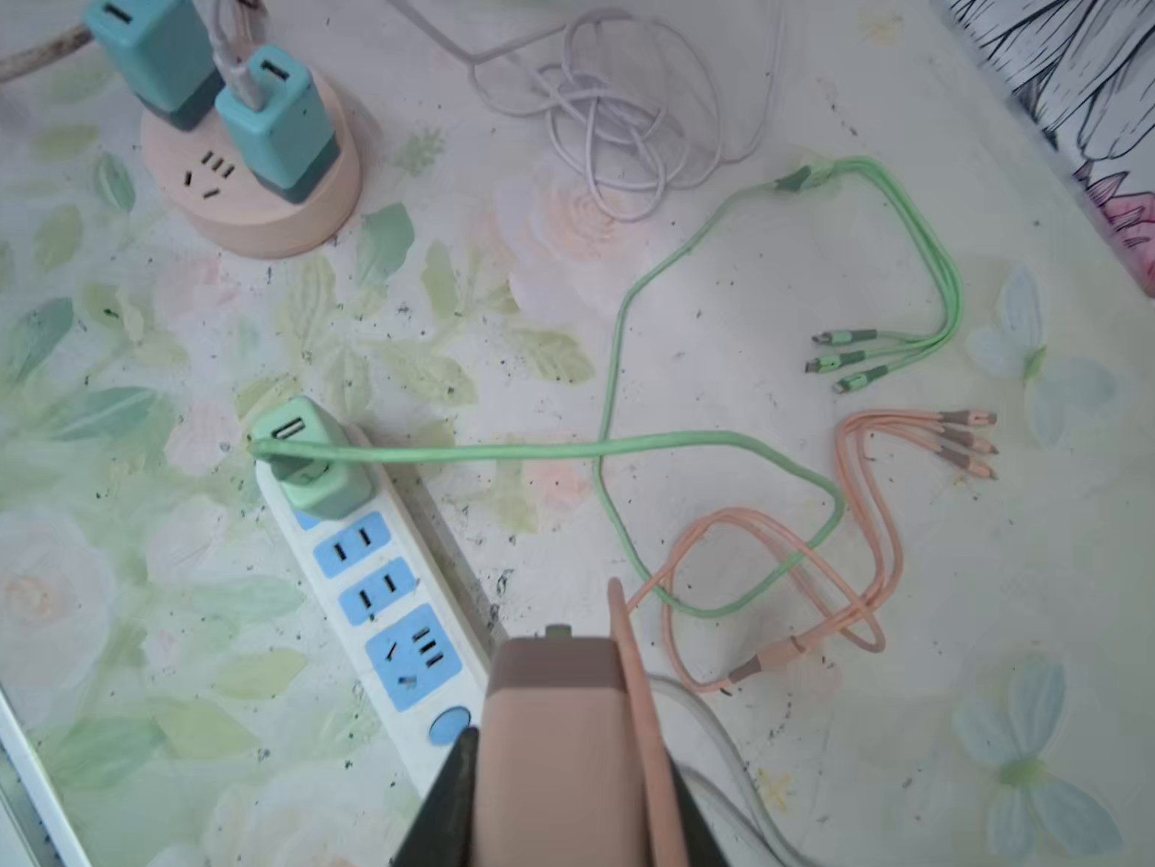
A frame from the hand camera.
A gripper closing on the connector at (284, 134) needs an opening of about 4.3 centimeters.
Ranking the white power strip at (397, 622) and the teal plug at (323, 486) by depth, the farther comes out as the white power strip.
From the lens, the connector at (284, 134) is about 22.7 centimeters away.
